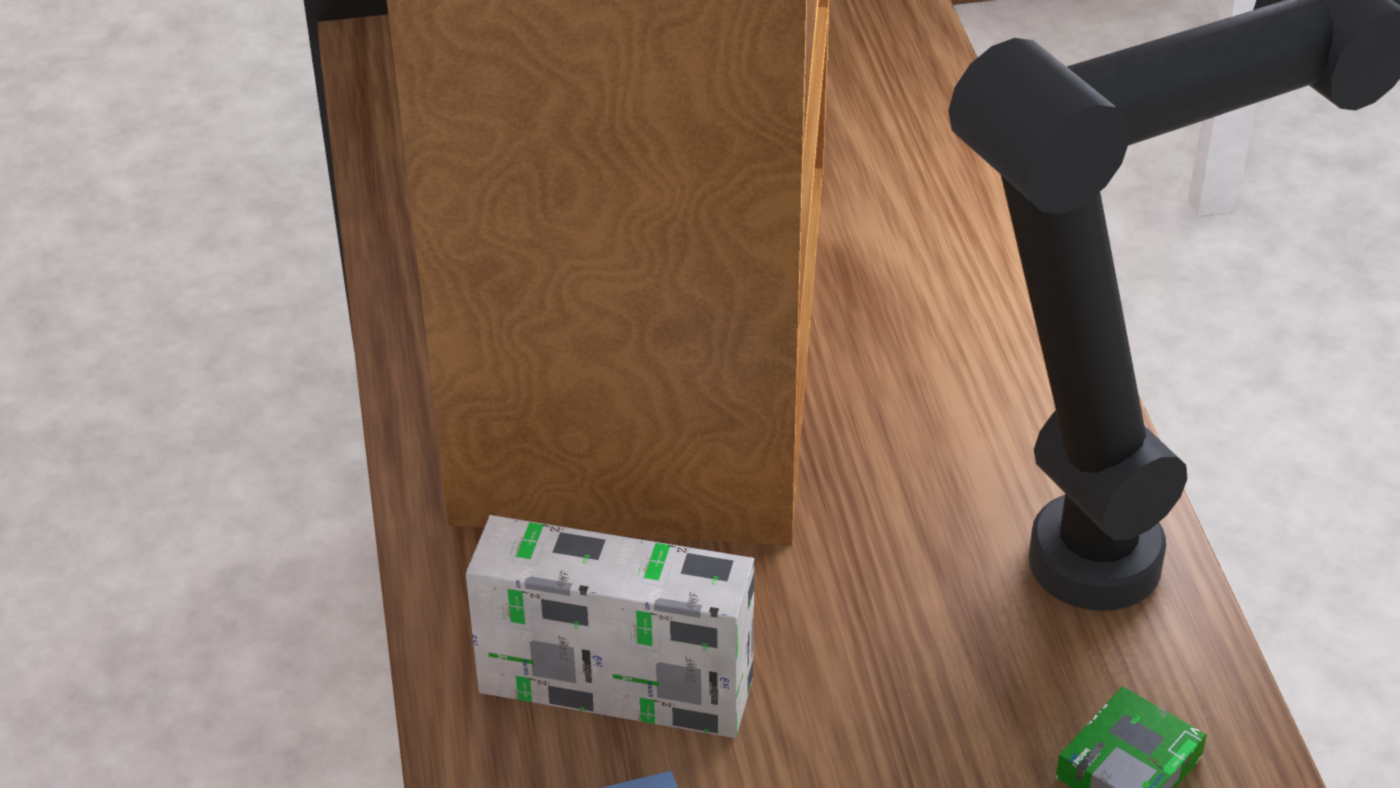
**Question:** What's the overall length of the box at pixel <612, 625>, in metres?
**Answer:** 0.21

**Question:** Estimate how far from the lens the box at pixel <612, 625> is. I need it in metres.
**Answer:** 1.66

